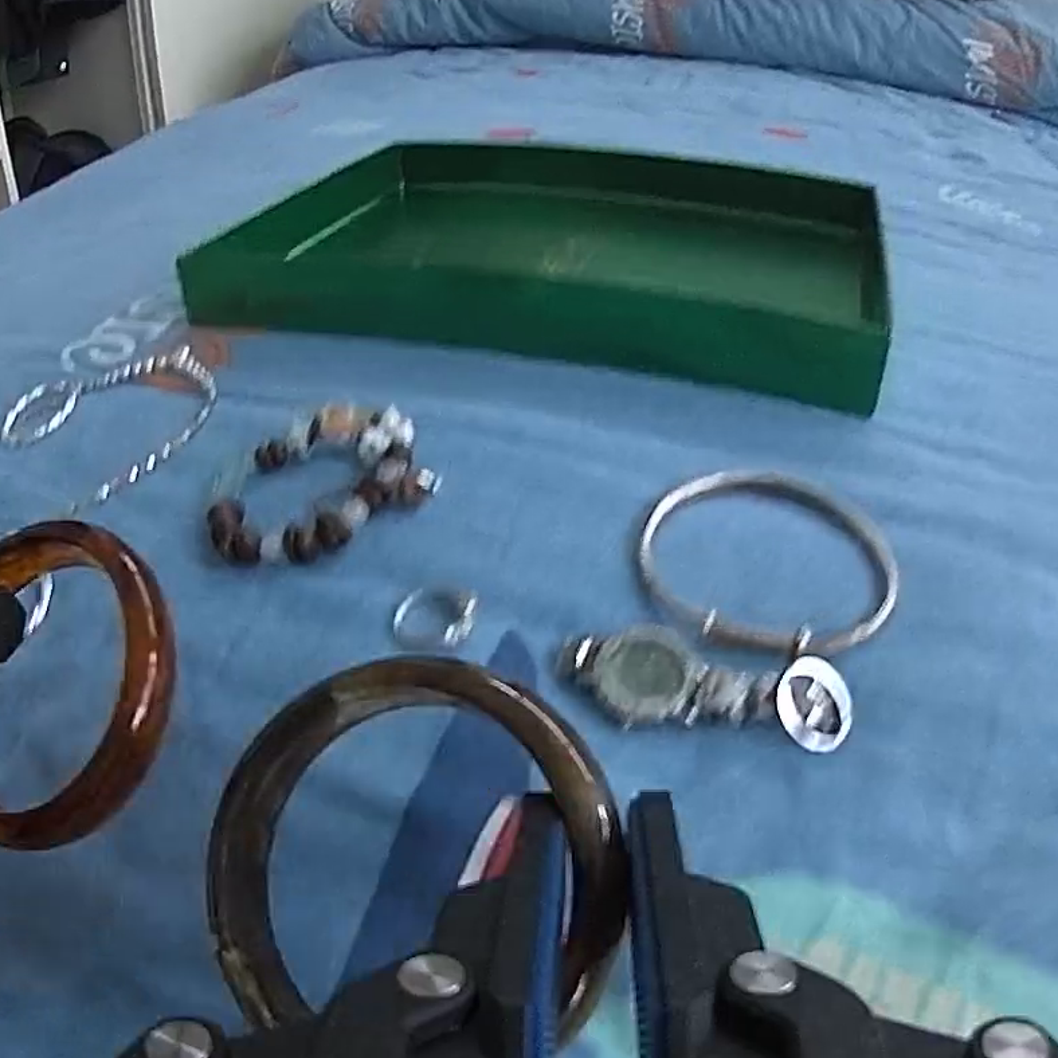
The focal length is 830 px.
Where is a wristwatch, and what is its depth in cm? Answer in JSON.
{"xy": [642, 677], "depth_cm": 18.8}
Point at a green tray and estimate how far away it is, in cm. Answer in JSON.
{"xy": [745, 277], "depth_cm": 36.8}
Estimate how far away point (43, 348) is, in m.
0.335
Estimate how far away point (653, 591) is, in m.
0.211
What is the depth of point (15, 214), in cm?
60.4
